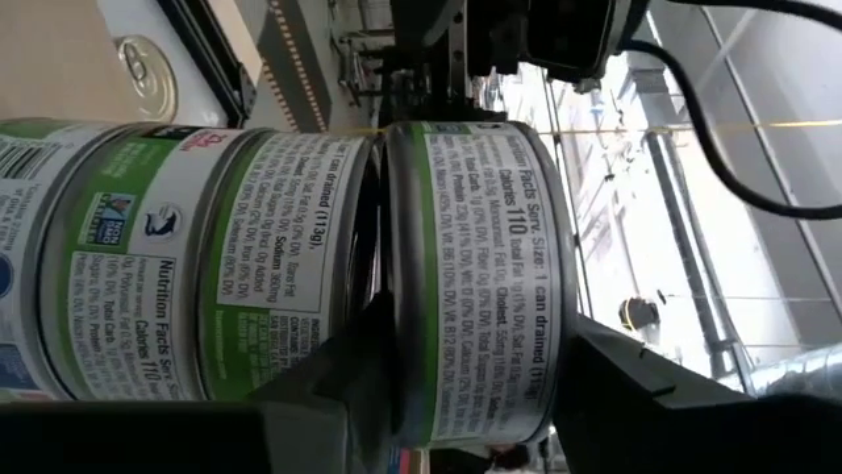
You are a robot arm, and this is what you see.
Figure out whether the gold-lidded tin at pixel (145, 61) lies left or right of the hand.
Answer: left
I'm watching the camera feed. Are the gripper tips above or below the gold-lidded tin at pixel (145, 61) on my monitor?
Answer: below
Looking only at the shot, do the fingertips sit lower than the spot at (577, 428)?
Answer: no
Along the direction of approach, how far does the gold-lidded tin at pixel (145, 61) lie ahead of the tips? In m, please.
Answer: 0.335 metres
